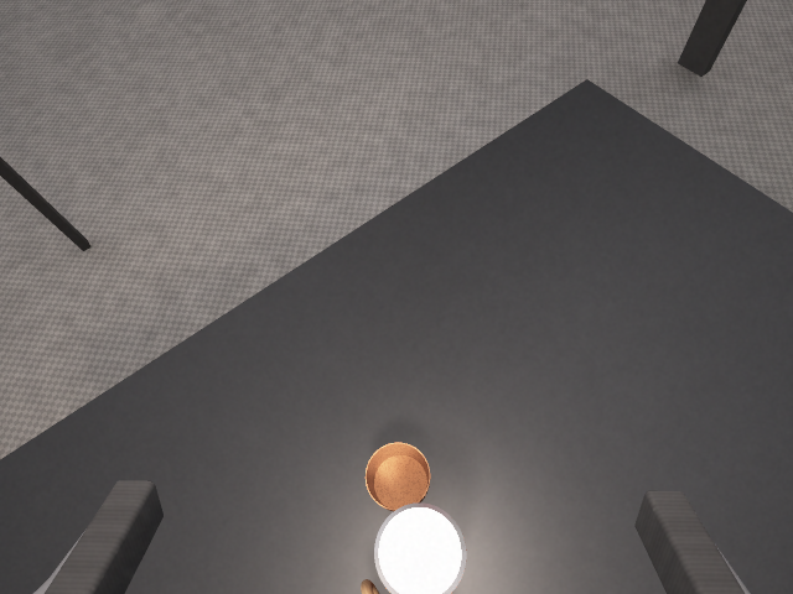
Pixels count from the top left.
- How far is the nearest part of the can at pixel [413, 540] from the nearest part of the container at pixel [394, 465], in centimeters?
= 0.4
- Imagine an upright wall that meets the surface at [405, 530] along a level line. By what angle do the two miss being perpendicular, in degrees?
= 0
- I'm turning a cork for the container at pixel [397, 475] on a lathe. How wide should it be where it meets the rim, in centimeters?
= 6.2
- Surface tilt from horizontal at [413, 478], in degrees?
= 0
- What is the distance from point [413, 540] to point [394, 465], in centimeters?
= 13.3
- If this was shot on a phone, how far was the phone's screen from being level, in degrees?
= 29
